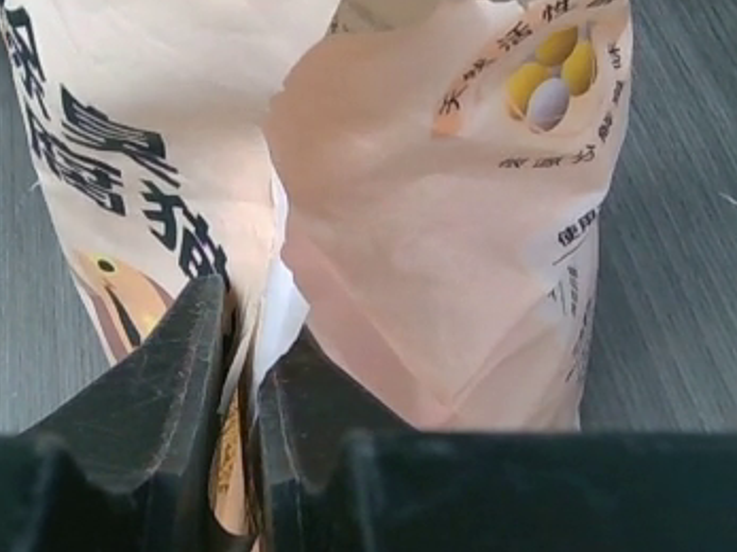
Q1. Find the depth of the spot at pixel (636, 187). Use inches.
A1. ~12.4 inches

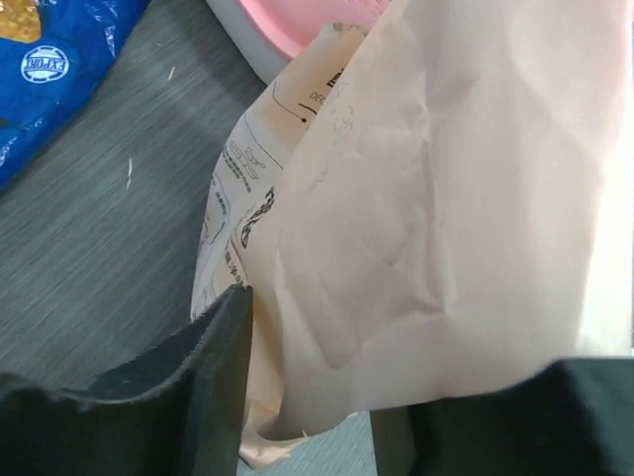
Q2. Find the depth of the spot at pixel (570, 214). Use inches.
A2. ~2.4 inches

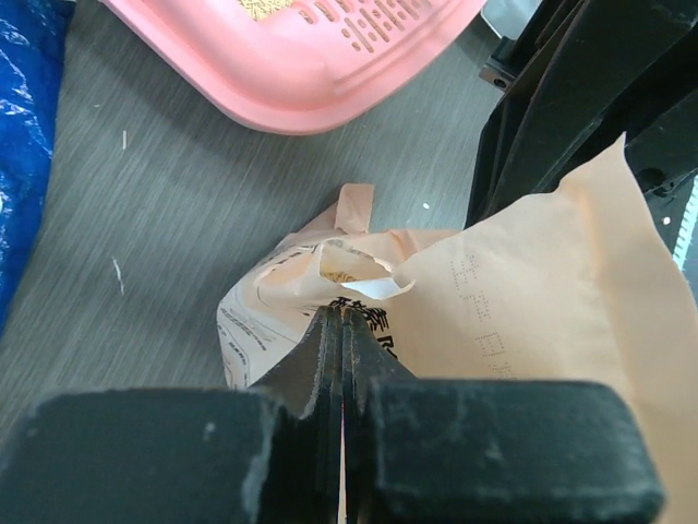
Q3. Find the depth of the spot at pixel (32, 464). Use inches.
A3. ~1.2 inches

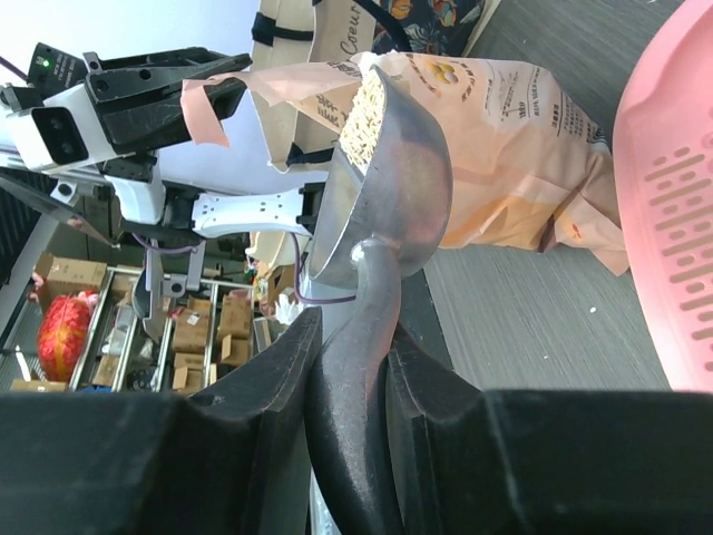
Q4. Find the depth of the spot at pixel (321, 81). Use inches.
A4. ~10.7 inches

